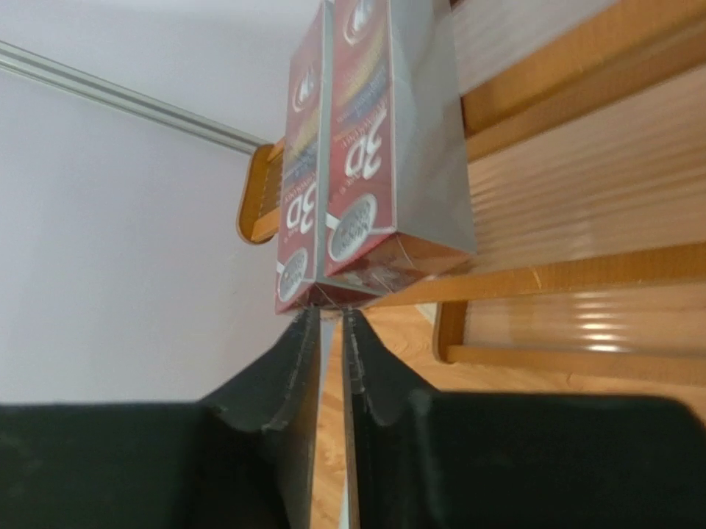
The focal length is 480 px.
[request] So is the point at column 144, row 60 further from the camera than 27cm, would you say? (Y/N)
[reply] Y
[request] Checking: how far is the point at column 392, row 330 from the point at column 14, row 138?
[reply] It comes to 66cm.
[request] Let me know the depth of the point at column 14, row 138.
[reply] The point at column 14, row 138 sits about 71cm away.
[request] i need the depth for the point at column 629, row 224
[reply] The camera is 45cm from the point at column 629, row 224.
